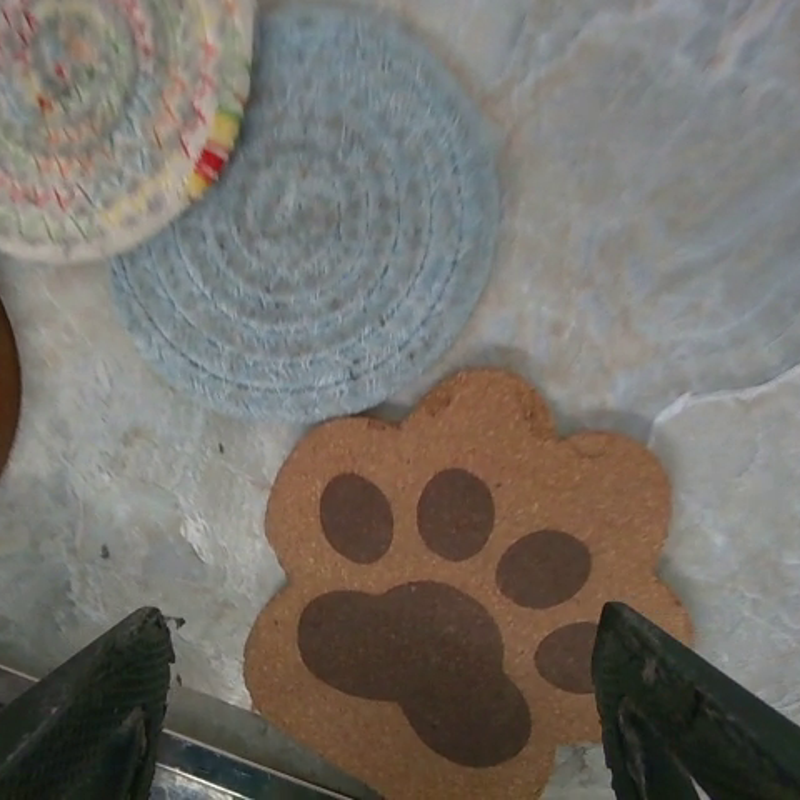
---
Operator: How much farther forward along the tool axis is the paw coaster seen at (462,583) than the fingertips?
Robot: 6.4 cm.
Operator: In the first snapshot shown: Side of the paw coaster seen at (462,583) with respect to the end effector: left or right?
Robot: Right.
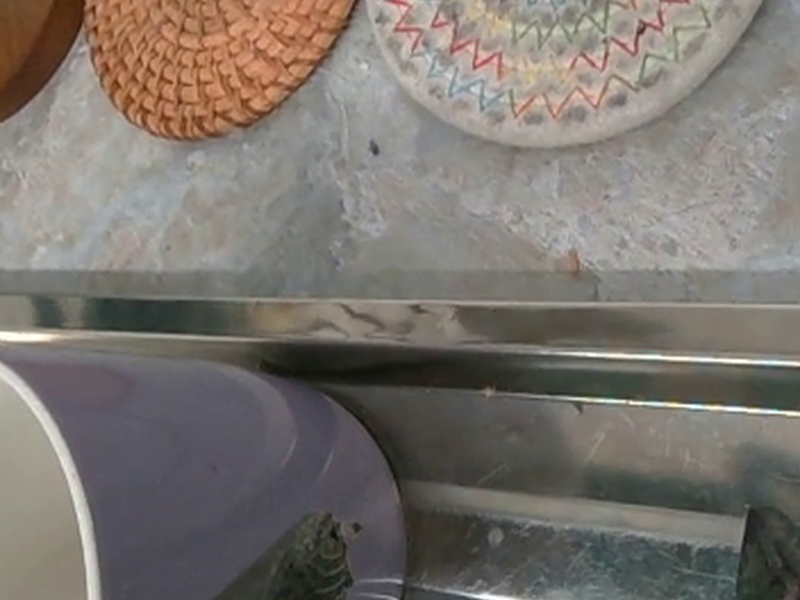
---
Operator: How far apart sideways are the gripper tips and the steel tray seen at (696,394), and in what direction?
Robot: Right: 3.2 cm.
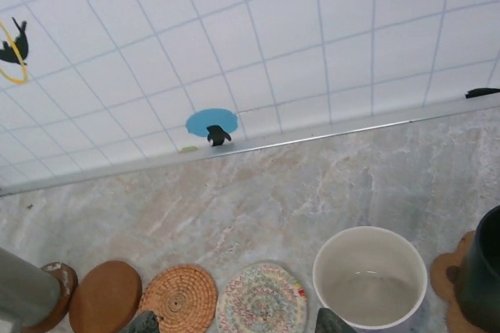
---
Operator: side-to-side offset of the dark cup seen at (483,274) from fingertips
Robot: Right: 18.3 cm.
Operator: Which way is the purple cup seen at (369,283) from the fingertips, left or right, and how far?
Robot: Right: 14.0 cm.
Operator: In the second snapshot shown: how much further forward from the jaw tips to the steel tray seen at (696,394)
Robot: 7.5 cm.
